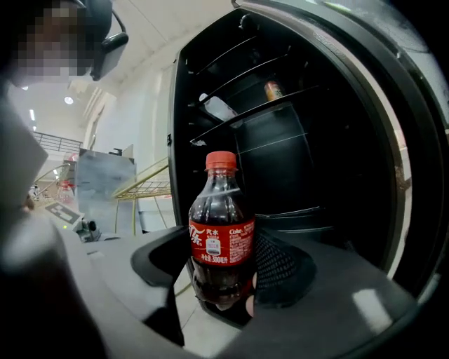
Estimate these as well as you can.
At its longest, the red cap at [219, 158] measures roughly 2.6 cm.
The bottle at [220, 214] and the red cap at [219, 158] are 4.7 cm apart.
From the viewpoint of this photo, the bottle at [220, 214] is 7.3 cm away.
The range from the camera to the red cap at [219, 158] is 9.1 cm.
